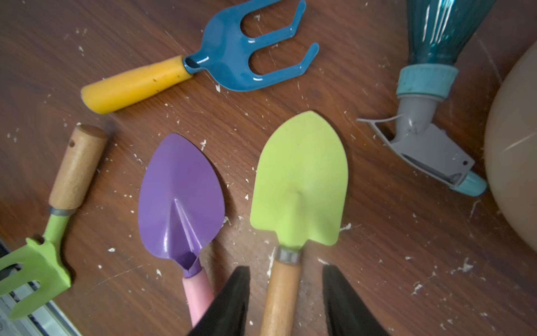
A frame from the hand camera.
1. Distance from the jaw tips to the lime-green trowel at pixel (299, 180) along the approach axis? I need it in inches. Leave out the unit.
3.2
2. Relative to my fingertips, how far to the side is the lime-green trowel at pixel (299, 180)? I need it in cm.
1.5 to the right
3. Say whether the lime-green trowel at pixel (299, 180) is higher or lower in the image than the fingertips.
higher
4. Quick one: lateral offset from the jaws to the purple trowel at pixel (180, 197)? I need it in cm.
9.3 to the left
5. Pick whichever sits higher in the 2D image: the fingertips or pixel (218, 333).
the fingertips
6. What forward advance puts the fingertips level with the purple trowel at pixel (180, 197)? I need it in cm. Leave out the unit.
8.1
